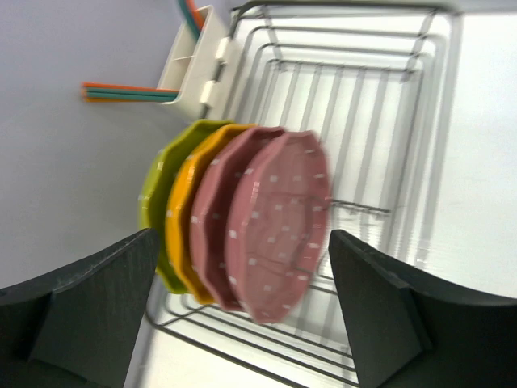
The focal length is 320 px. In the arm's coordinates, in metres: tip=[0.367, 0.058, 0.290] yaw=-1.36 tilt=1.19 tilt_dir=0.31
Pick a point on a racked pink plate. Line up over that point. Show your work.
Racked pink plate: at (277, 218)
Spot straight below the gripper: (304, 271)
Error right in the picture: about -0.016 m
Error up in the picture: about 0.047 m
Picture right, in the arm's axes = (cos(yaw), sin(yaw)) = (cos(-1.36), sin(-1.36)) = (0.209, -0.978)
Picture up, in the arm's axes = (-sin(yaw), cos(yaw)) = (0.978, 0.209)
Move = error right * picture right + error up * picture up = -0.016 * (0.209, -0.978) + 0.047 * (0.978, 0.209) = (0.043, 0.025) m
Target = tip + move = (0.367, 0.058) + (0.043, 0.025) = (0.410, 0.083) m
Length of the move = sqrt(0.043^2 + 0.025^2) = 0.050 m
Lined up before moving (within 0.02 m)? 0.050 >= 0.02, so no
